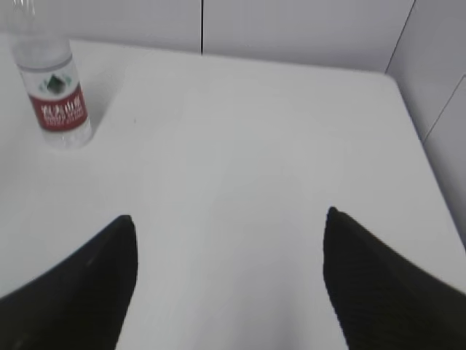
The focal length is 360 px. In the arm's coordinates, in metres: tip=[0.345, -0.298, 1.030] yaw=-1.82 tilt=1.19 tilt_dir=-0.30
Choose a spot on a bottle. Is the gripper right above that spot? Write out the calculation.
Bottle: pixel (42, 56)
Where the gripper would land: below the image
Gap right in the image ≈ -0.187 m
Gap up in the image ≈ 0.297 m
Image right, in the arm's axes = (cos(yaw), sin(yaw)) = (cos(-1.82), sin(-1.82)) = (-0.247, -0.969)
Image up, in the arm's axes = (-sin(yaw), cos(yaw)) = (0.969, -0.247)
Move = gap right * image right + gap up * image up = -0.187 * (-0.247, -0.969) + 0.297 * (0.969, -0.247) = (0.334, 0.108) m
Target = tip + move = (0.345, -0.298) + (0.334, 0.108) = (0.679, -0.190) m
Length of the move = sqrt(0.334^2 + 0.108^2) = 0.351 m
Lined up (within 0.02 m)? 0.351 >= 0.02, so no
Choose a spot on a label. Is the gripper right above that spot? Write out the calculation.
Label: pixel (52, 87)
Where the gripper would land: below the image
Gap right in the image ≈ -0.182 m
Gap up in the image ≈ 0.291 m
Image right, in the arm's axes = (cos(yaw), sin(yaw)) = (cos(-1.82), sin(-1.82)) = (-0.247, -0.969)
Image up, in the arm's axes = (-sin(yaw), cos(yaw)) = (0.969, -0.247)
Move = gap right * image right + gap up * image up = -0.182 * (-0.247, -0.969) + 0.291 * (0.969, -0.247) = (0.327, 0.104) m
Target = tip + move = (0.345, -0.298) + (0.327, 0.104) = (0.672, -0.194) m
Length of the move = sqrt(0.327^2 + 0.104^2) = 0.343 m
Lined up (within 0.02 m)? 0.343 >= 0.02, so no
